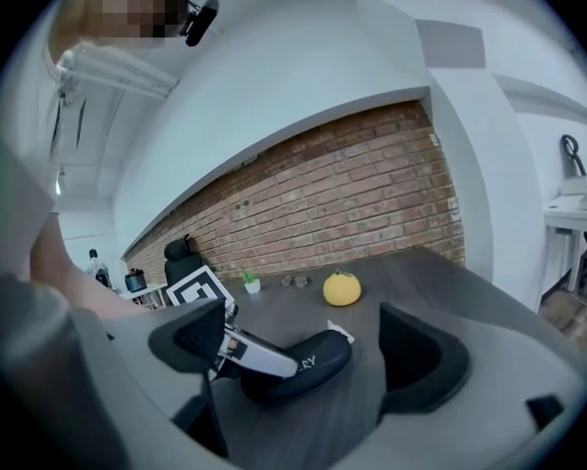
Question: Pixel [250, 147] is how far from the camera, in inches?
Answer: 25.7 in

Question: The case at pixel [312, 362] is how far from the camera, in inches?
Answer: 6.4 in

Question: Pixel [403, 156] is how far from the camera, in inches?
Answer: 20.4 in

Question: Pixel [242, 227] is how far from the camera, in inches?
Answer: 34.6 in

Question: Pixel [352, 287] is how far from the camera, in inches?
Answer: 13.6 in

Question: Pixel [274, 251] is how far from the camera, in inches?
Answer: 32.1 in

